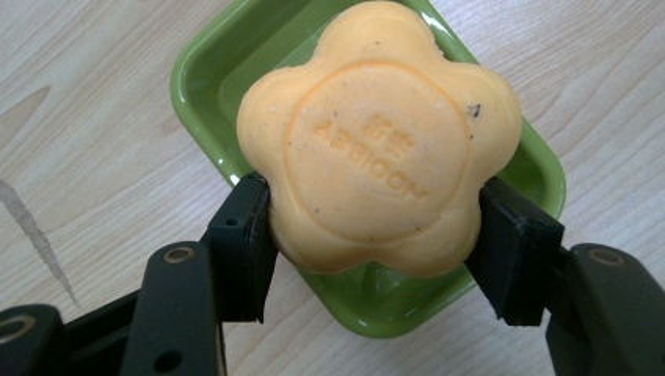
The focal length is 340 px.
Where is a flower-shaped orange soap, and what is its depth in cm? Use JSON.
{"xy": [380, 127], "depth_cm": 6.9}
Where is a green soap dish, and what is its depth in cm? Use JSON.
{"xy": [259, 38], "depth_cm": 12.9}
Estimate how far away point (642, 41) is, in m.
0.134
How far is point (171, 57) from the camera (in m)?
0.157
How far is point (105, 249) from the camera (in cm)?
16.7
